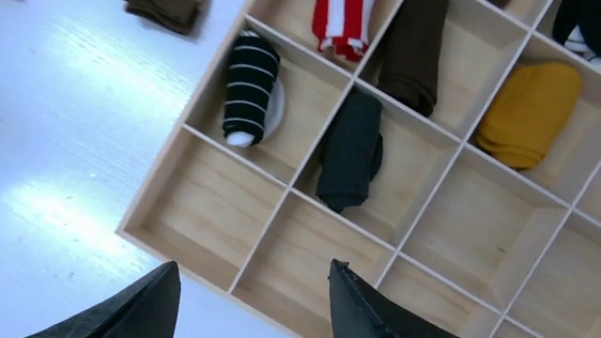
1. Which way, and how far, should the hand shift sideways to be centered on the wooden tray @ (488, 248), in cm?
21.9 cm to the right to line up with the wooden tray @ (488, 248).
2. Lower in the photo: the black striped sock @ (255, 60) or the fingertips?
The fingertips are lower in the photo.
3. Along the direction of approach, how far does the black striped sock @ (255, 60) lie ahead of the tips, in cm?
Approximately 25.4 cm.
